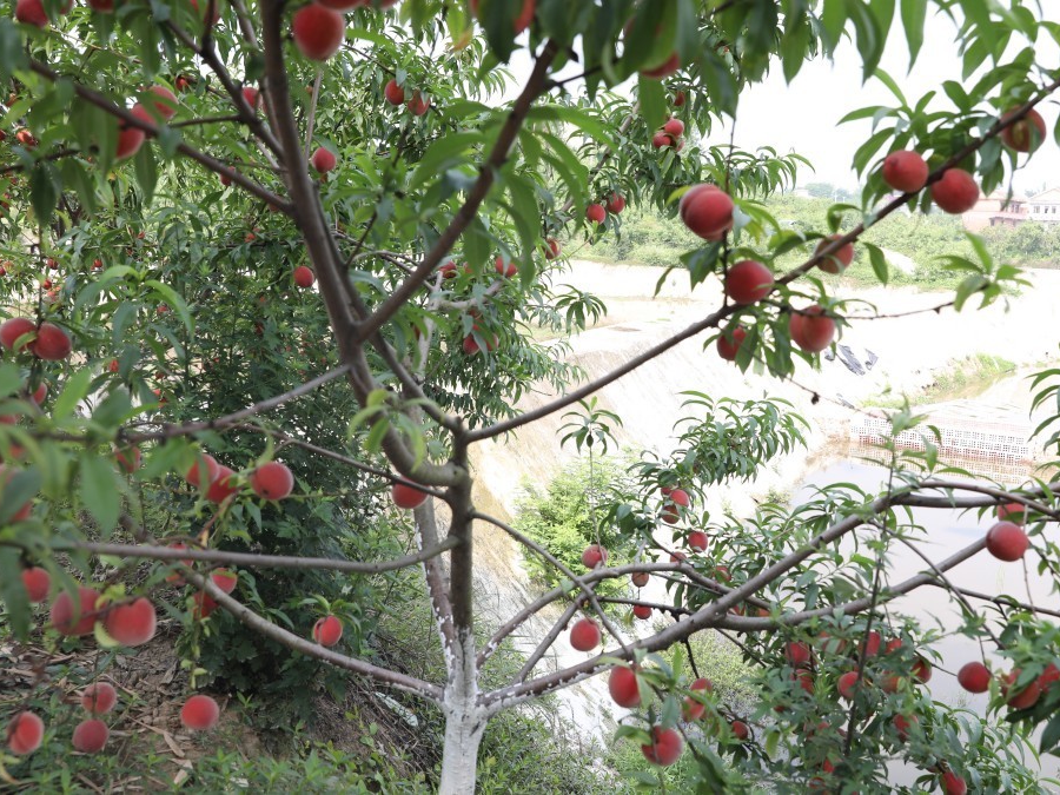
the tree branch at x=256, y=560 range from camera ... 1.74 m.
